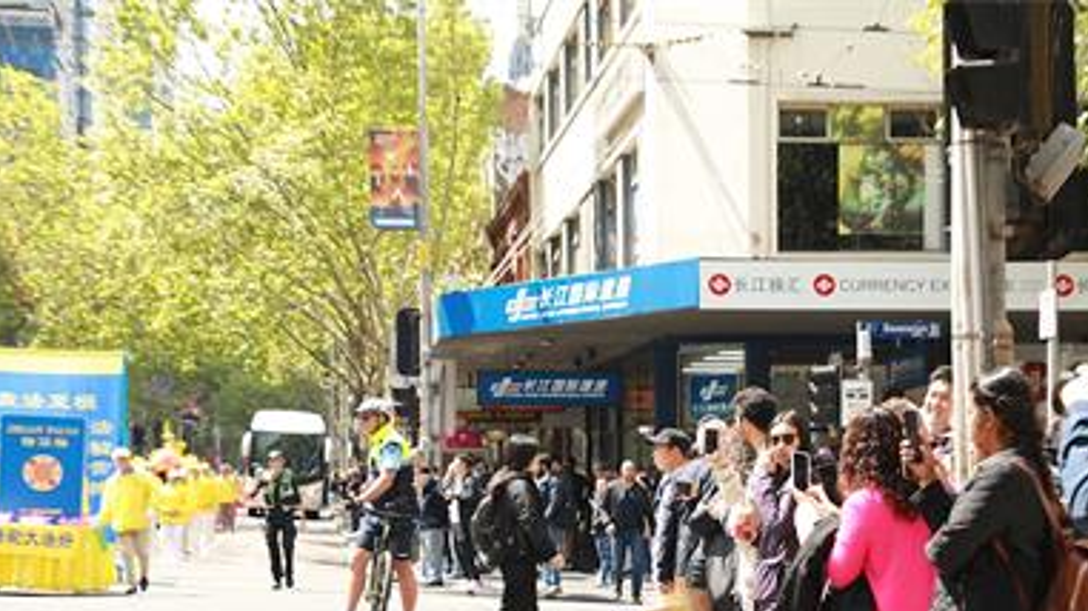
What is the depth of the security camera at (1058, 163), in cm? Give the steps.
Edge pixels: (1078, 129), (1030, 191)
Actual span ≈ 32.0 cm
Span in pixels = √((1078 − 1030)² + (191 − 129)²) = 78 px
Focal length ≈ 1770 px
Depth = focal length × actual span / span in pixels = 1770 × 32.0 / 78 = 726.2 cm
